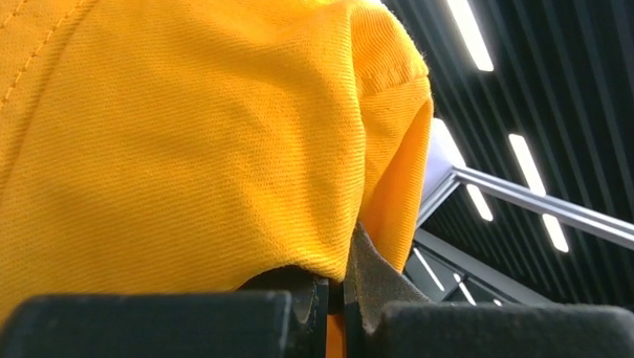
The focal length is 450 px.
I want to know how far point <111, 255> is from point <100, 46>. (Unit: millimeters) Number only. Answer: 44
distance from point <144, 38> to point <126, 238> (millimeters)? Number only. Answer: 42
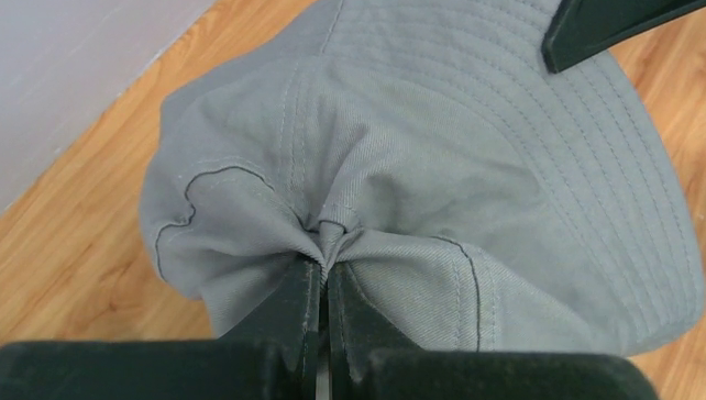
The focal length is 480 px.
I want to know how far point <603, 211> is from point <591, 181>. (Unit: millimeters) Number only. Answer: 12
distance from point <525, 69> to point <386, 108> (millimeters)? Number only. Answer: 55
